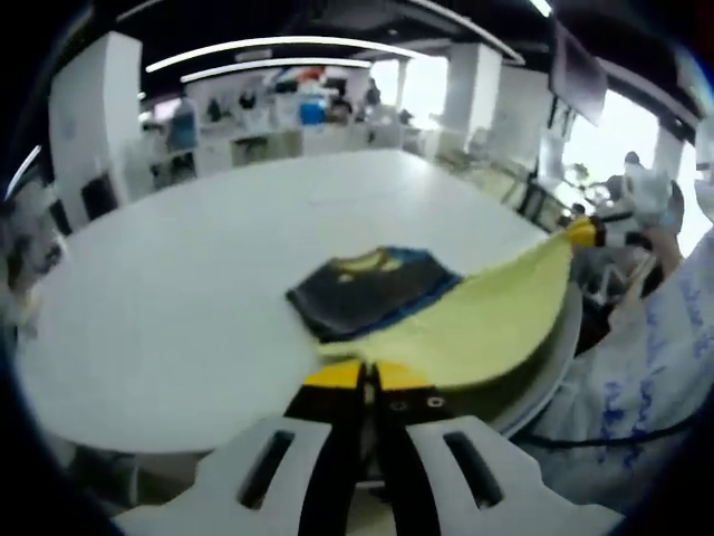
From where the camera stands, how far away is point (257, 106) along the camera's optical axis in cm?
434.3

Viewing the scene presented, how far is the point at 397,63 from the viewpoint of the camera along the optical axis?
4008 millimetres

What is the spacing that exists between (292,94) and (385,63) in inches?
90.81

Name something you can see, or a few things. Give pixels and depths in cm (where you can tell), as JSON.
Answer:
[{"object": "garment", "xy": [446, 324]}, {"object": "worktop", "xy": [166, 292], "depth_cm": 39.1}]

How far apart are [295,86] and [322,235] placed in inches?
222.45

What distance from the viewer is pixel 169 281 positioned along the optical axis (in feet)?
1.359

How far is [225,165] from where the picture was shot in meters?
1.996

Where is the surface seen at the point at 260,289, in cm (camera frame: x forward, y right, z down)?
(43.7, -20.9, 5.5)

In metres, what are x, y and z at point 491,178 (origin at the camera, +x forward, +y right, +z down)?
(3.394, 2.093, -1.400)

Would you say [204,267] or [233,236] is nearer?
[204,267]

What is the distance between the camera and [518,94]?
3.017m

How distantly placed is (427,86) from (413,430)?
18.202ft

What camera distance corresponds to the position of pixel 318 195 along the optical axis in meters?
0.771

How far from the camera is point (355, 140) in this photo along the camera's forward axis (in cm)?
249.9

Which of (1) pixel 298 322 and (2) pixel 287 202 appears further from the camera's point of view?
(2) pixel 287 202

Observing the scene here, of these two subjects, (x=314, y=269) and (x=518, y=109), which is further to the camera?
(x=518, y=109)

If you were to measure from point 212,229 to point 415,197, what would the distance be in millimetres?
684

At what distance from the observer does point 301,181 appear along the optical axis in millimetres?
876
